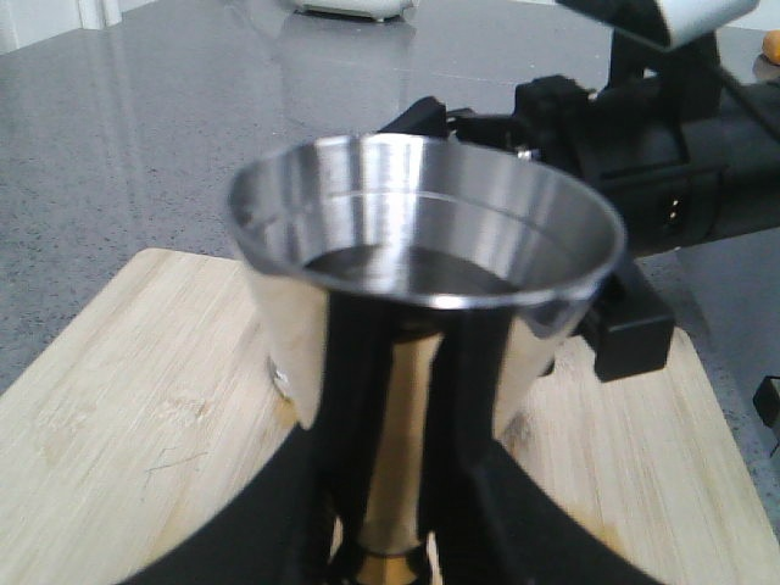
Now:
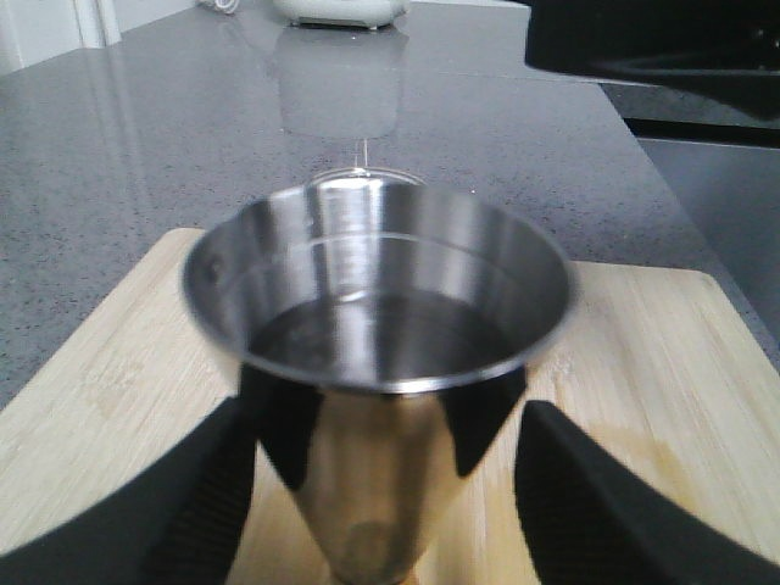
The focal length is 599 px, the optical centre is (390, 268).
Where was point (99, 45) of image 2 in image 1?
[98, 26]
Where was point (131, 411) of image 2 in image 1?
[77, 459]
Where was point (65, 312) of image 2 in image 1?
[29, 333]
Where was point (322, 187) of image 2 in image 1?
moved
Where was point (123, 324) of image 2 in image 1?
[81, 358]
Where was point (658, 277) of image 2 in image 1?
hidden
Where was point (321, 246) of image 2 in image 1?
moved
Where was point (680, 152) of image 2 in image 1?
hidden
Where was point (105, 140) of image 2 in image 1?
[92, 136]
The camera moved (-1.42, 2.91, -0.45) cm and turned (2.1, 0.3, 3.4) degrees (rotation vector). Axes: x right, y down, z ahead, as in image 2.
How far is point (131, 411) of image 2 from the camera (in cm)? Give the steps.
In image 1: (77, 459)
Lens distortion: small
Corrected for the turn = (77, 459) rotated by (-2.1, -0.3, -3.4) degrees = (82, 503)
Disparity in y = 503 - 411 = 92 px
Pixels from centre = 503 - 268 = 235 px
Depth = (focal length * move down - pixels from centre * move ahead) / disparity = (599 * 2.91 - 235 * (-0.45)) / 92 = (1743.09 - (-105.75)) / 92 = 1848.84 / 92 = 20.1 cm
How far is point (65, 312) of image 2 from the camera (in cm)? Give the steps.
In image 1: (29, 333)
Lens distortion: small
Corrected for the turn = (29, 333) rotated by (-2.1, -0.3, -3.4) degrees = (28, 377)
Disparity in y = 377 - 312 = 65 px
Pixels from centre = 377 - 268 = 109 px
Depth = (focal length * move down - pixels from centre * move ahead) / disparity = (599 * 2.91 - 109 * (-0.45)) / 65 = (1743.09 - (-49.05)) / 65 = 1792.14 / 65 = 27.6 cm
